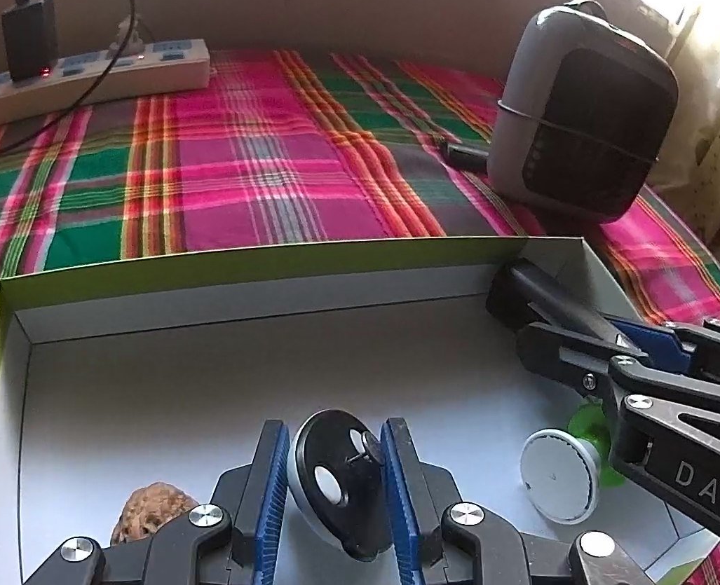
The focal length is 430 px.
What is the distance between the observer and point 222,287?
14.0cm

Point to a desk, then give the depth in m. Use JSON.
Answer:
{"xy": [263, 183], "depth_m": 0.221}

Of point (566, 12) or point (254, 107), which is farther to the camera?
point (254, 107)

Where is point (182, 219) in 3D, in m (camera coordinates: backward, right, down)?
(-0.187, -0.082, -0.035)

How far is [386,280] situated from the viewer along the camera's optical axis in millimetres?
165

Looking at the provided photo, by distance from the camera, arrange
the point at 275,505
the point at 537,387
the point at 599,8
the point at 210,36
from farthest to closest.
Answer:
the point at 210,36 > the point at 599,8 > the point at 537,387 > the point at 275,505

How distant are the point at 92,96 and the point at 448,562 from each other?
35.6 cm

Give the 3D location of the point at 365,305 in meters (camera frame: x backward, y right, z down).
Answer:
(-0.170, 0.002, 0.005)

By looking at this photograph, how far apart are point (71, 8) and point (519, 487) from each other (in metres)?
0.541

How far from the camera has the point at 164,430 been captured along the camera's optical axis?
0.394 ft

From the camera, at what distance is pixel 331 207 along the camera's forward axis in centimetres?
21.6

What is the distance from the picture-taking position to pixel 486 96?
430 mm

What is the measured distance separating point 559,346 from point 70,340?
0.175m

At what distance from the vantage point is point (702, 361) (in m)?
0.125

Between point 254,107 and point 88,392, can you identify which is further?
point 254,107

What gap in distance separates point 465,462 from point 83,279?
139 mm

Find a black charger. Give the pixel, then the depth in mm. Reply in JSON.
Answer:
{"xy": [30, 38], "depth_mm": 218}

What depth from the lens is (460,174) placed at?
276 mm

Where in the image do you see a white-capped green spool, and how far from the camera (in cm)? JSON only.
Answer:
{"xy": [561, 477], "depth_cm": 11.5}

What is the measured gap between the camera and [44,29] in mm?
221
